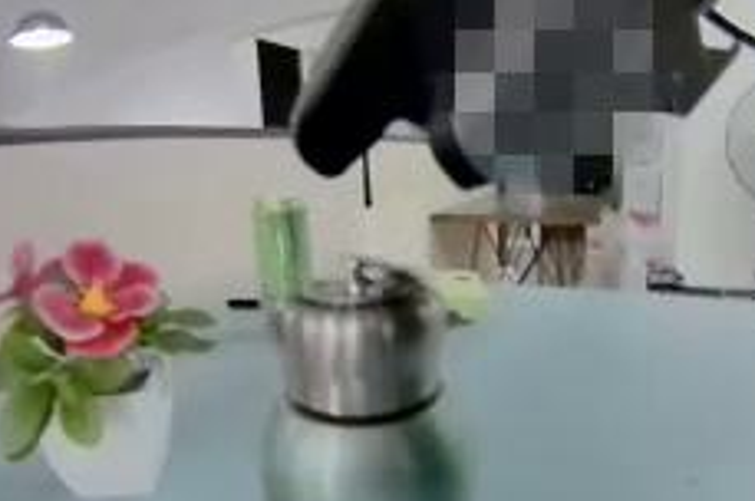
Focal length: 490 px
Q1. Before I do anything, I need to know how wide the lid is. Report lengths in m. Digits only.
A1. 0.044

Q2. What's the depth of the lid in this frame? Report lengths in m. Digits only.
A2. 0.129

